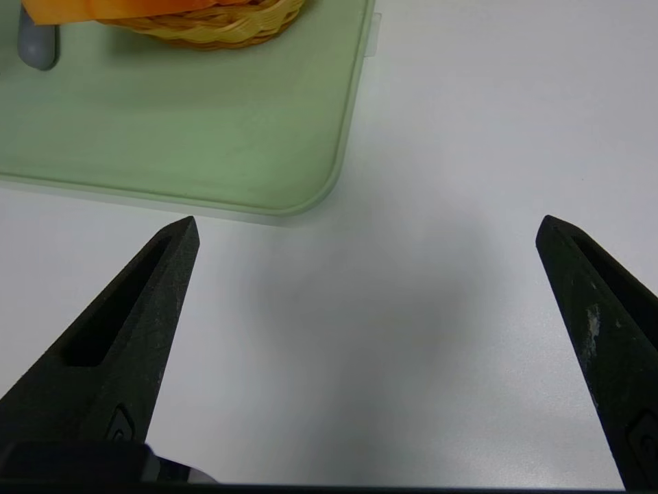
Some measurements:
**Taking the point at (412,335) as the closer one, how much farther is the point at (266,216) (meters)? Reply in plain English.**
About 0.034 meters.

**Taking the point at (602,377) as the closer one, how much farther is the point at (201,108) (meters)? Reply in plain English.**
About 0.201 meters.

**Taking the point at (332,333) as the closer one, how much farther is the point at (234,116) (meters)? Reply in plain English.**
About 0.043 meters.

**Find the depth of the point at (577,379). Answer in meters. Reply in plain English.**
I'd say 0.206 meters.

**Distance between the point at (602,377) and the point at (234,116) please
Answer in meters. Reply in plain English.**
0.249 meters or so.

